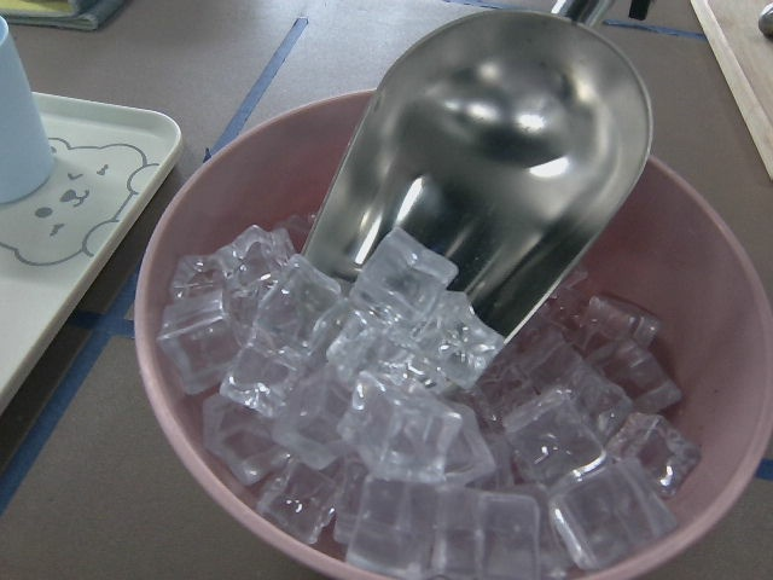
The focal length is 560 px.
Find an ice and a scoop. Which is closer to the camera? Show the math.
Ice: pixel (608, 512), depth ≈ 15.6 cm
Scoop: pixel (500, 144), depth ≈ 20.1 cm
Compare the depths: 15.6 < 20.1
Closer to the camera: ice
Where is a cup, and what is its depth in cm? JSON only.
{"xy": [25, 150], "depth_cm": 31.2}
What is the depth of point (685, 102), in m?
0.418
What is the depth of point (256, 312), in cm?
19.7
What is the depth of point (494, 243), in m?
0.199
